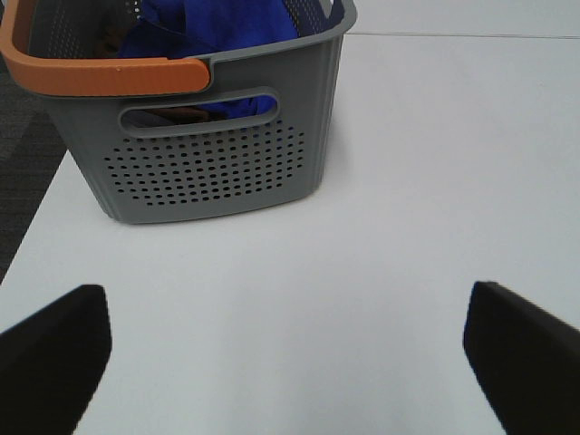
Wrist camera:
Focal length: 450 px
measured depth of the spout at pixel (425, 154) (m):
No spout in this image
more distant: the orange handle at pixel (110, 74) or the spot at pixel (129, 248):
spot at pixel (129, 248)
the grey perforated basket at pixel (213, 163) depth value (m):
0.392
